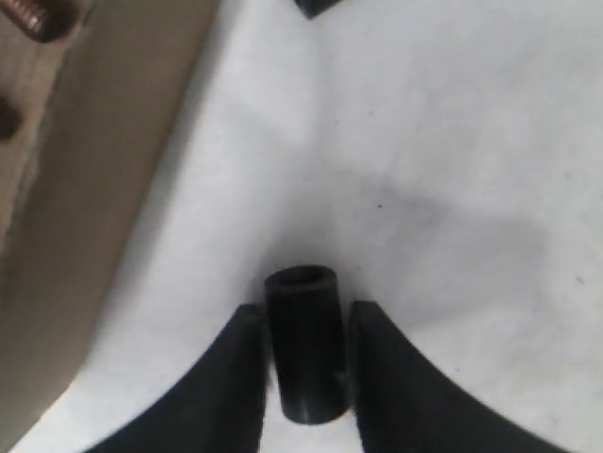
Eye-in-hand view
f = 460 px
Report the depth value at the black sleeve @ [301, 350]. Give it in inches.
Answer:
About 4 inches
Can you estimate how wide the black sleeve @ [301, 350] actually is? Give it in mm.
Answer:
About 17 millimetres
